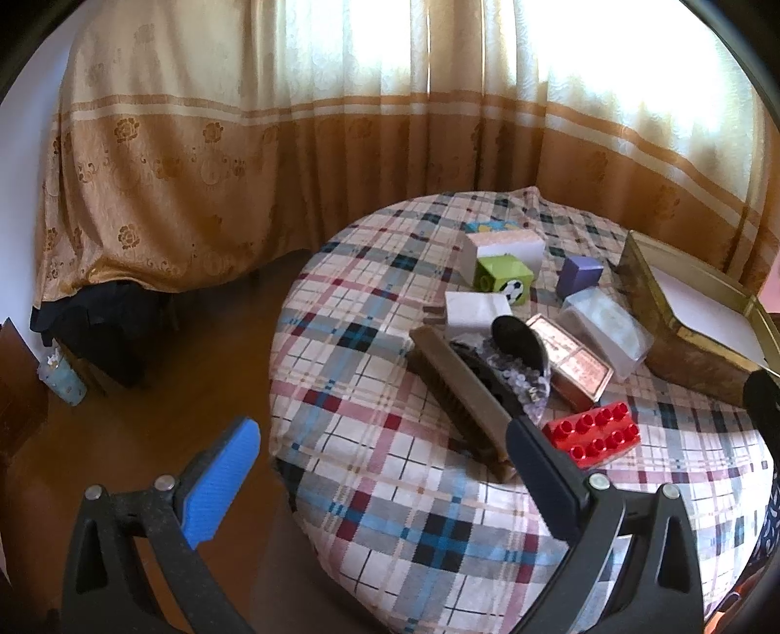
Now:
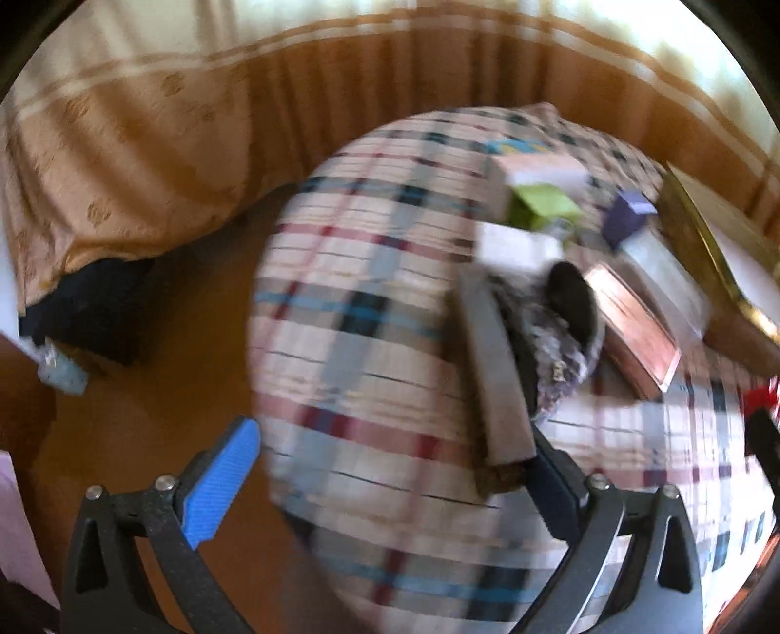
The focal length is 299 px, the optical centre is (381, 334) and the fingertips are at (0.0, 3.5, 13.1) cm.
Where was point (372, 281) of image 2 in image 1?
[367, 318]
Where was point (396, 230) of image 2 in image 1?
[389, 286]
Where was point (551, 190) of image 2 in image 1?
[508, 259]
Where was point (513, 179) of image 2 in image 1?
[480, 252]
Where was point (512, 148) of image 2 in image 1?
[486, 227]
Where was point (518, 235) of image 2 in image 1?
[477, 292]
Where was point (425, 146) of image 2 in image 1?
[420, 225]
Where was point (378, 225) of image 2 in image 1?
[376, 282]
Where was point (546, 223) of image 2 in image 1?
[503, 285]
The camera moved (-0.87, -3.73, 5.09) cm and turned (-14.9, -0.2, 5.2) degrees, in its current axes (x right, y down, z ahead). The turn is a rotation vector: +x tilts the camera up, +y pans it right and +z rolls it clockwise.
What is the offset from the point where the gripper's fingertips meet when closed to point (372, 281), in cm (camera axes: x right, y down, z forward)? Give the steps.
In image 1: (367, 318)
Lens distortion: small
Without the rotation = (367, 318) rotated by (14.9, 0.2, -5.2) degrees = (362, 239)
Parallax in y = 239 - 281 = -42 px
Pixels from centre = 239 - 334 = -95 px
Depth = (focal length · move down - pixels from centre · move ahead) / parallax = (299 · (-3.73) - (-95) · 5.09) / (-42) = (-1115.27 - (-483.55)) / (-42) = -631.72 / (-42) = 15.0 cm
Right of the camera = (x - centre x) · depth / focal length = (372 - 381) · 15.0 / 299 = -0.5 cm
Down from the camera = (y - centre y) · depth / focal length = (281 - 334) · 15.0 / 299 = -2.7 cm
Offset = (right, down, depth) - fingertips = (-0.5, -2.7, 15.0) - (0.0, 3.5, 13.1) = (-0.5, -6.2, 1.9) cm
Would the fingertips close on that exact spot? no
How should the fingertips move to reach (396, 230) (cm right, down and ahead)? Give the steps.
In image 1: (389, 286)
Lens distortion: too large to triangulate
Depth ≈ 17.2 cm
Right of the camera ≈ 0.9 cm
Down from the camera ≈ -6.2 cm
Offset = (right, down, depth) - fingertips = (0.9, -6.2, 17.2) - (0.0, 3.5, 13.1) = (0.9, -9.7, 4.1) cm
Would the fingertips close on that exact spot? no
